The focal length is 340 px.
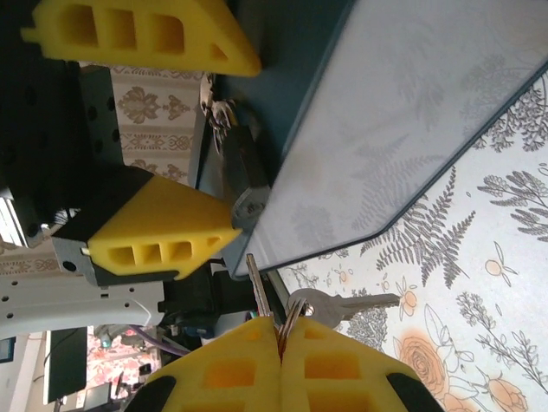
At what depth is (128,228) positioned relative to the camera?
136 mm

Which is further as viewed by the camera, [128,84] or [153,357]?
[153,357]

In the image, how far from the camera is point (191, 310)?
424 mm

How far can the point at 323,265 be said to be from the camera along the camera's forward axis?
0.337 meters

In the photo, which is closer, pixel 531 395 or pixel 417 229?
pixel 531 395

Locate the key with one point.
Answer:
(259, 289)

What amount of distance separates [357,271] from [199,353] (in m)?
0.229

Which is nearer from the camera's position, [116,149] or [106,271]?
[106,271]

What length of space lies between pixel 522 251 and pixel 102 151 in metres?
0.206

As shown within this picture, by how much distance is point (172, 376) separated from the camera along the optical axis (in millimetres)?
63

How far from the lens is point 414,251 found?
0.224 m

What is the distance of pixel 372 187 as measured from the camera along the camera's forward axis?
6.83 inches

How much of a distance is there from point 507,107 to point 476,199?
0.048 m

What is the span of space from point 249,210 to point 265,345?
6.3cm

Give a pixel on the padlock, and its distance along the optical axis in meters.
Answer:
(242, 175), 0.119 meters

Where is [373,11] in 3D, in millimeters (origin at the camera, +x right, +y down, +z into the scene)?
(25, -49, 85)

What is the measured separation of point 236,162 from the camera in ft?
0.400

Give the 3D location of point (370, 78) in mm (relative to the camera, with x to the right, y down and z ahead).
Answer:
(30, -40, 105)

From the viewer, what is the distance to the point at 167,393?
5.8cm
